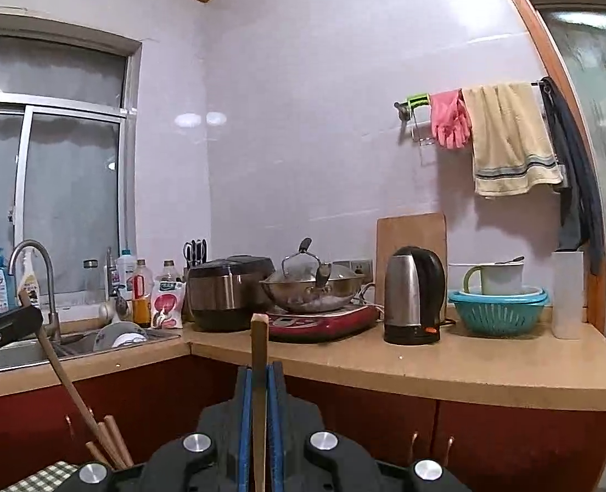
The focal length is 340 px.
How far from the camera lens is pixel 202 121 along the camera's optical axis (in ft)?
5.92

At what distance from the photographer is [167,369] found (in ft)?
2.86

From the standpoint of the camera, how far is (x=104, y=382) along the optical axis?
27.76 inches

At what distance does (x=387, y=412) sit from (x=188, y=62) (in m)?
2.04

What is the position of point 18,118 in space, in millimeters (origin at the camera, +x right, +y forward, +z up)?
(-1289, 1085, 678)

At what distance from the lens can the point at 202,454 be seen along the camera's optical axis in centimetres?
6.5

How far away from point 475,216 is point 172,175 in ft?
4.57

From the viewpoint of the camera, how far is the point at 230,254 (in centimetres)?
167.1

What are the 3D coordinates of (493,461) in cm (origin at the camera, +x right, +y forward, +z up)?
(36.5, 44.5, -36.5)

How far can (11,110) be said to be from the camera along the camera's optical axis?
1032 mm

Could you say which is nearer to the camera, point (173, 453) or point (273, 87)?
point (173, 453)

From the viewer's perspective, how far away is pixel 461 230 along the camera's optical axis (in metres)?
1.04

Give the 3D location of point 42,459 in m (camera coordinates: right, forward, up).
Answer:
(-0.620, 0.503, -0.501)

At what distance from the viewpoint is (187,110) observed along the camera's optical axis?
172.4 centimetres

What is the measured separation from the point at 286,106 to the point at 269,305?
0.92 metres

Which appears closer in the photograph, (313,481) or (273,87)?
(313,481)

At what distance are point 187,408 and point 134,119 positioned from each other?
1391mm

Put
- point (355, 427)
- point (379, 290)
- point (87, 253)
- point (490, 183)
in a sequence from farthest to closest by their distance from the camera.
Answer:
1. point (87, 253)
2. point (379, 290)
3. point (490, 183)
4. point (355, 427)

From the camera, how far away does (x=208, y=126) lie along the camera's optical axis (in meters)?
1.80

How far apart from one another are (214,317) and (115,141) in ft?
3.94

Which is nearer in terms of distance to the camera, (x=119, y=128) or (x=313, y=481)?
(x=313, y=481)

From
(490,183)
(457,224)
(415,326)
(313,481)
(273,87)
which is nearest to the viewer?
(313,481)

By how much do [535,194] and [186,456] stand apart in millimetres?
1149
